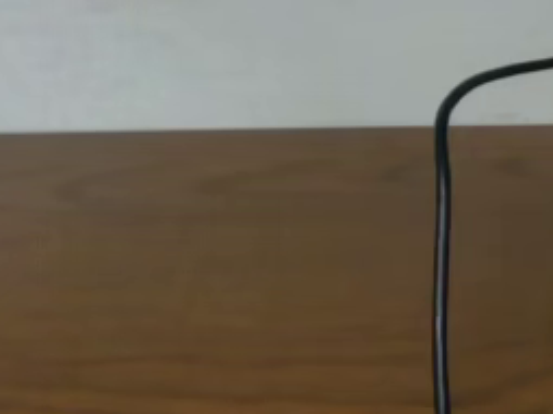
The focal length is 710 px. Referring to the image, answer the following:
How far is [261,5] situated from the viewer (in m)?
0.58

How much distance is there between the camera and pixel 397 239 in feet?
1.49

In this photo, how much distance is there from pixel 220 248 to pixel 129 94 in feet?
0.73

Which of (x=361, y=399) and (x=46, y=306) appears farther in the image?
(x=46, y=306)

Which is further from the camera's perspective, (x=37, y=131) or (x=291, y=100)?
(x=37, y=131)

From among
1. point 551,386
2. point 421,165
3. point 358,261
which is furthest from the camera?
point 421,165

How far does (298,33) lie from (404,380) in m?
0.34

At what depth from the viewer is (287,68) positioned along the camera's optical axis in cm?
60.4

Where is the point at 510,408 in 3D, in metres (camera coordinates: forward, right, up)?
(0.312, 0.109, -0.095)

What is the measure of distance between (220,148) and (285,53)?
95 millimetres

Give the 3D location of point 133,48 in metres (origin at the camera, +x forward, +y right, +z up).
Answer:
(0.617, -0.111, 0.128)

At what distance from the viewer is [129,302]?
0.43 meters

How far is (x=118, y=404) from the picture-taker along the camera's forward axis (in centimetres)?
35.6

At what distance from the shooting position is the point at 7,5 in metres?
0.61

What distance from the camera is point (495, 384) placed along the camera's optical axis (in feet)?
1.07

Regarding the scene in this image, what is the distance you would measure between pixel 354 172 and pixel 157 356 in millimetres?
228

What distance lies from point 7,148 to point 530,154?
431 millimetres

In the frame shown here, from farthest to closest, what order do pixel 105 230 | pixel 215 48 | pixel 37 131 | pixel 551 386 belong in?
1. pixel 37 131
2. pixel 215 48
3. pixel 105 230
4. pixel 551 386

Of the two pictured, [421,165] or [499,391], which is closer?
[499,391]

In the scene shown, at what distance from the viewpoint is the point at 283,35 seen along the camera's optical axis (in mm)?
592

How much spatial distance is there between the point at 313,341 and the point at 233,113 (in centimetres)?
30.2

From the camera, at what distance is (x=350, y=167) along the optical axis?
21.68 inches

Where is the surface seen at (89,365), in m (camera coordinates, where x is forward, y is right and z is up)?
(0.386, -0.092, -0.081)
